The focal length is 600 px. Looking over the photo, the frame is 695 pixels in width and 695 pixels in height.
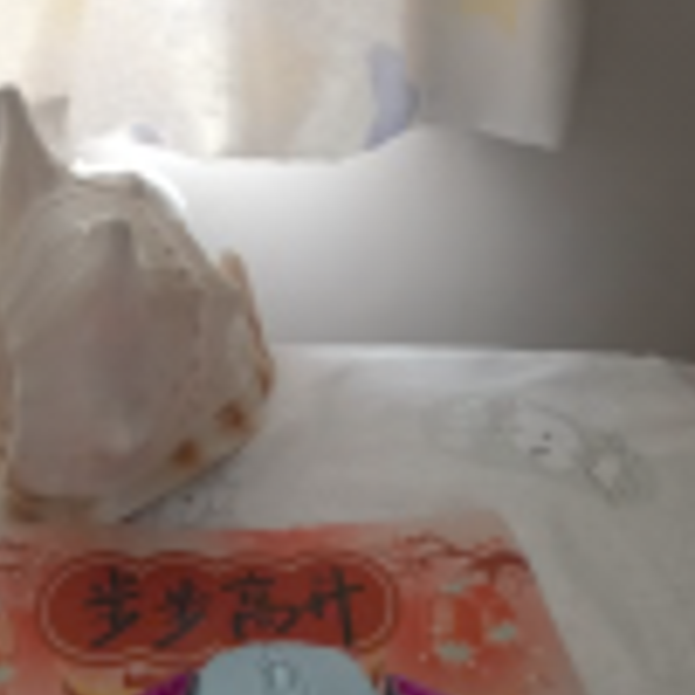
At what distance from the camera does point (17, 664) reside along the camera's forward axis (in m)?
0.176

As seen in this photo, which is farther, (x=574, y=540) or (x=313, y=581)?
(x=574, y=540)

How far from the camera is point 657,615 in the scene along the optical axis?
0.225 metres

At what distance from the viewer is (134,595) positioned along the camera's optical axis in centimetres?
21.4

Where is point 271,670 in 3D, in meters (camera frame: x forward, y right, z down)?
(0.123, -0.017, 0.073)

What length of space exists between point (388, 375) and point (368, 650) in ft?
0.657

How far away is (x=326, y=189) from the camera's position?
1.914ft

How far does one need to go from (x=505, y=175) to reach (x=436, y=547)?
1.450 feet

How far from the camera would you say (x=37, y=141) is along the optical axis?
23.3cm

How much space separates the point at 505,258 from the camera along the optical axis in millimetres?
627

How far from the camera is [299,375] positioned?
37.4 centimetres

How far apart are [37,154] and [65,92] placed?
327 mm

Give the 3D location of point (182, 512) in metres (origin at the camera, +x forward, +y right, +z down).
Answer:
(0.258, -0.074, 0.073)

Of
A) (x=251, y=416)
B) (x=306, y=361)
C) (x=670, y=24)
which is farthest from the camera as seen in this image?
(x=670, y=24)

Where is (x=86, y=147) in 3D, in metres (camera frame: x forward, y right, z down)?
(0.491, -0.230, -0.191)

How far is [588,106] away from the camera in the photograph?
1.805 feet

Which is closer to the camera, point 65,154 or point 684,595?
point 684,595

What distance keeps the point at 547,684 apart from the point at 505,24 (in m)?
0.500

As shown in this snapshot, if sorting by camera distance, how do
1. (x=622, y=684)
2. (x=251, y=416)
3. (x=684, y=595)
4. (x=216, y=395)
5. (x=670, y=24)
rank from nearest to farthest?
(x=622, y=684) < (x=684, y=595) < (x=216, y=395) < (x=251, y=416) < (x=670, y=24)

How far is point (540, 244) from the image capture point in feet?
2.037

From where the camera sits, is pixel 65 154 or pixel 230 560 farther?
pixel 65 154

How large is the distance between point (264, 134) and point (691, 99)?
0.466 m

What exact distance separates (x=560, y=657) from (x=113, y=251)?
229mm
